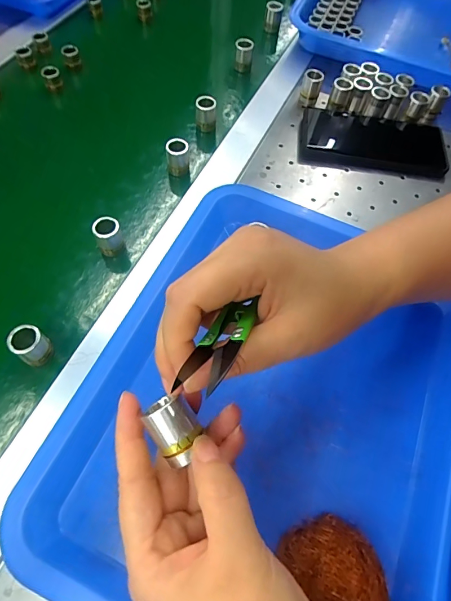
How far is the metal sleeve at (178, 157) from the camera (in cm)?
39.3
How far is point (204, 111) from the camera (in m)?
0.42
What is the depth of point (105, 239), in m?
0.33
